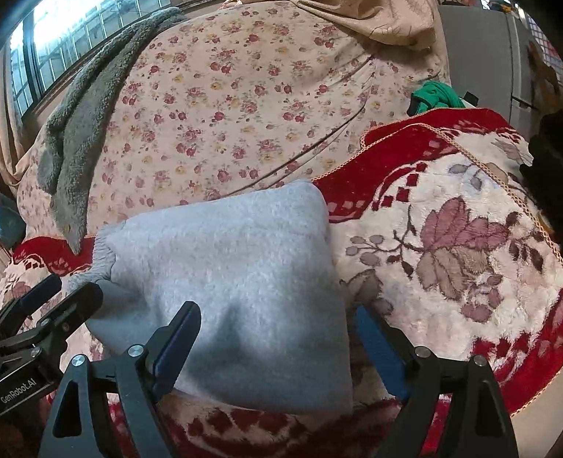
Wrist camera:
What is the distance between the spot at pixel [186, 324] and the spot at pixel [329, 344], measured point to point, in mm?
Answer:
103mm
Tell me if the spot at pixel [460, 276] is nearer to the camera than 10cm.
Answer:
No
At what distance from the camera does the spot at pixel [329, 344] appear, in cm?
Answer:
14.6cm
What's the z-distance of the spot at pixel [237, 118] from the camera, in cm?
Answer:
46.7cm
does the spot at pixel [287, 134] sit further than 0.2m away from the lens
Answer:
Yes
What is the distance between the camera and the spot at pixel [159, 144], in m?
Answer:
0.460m
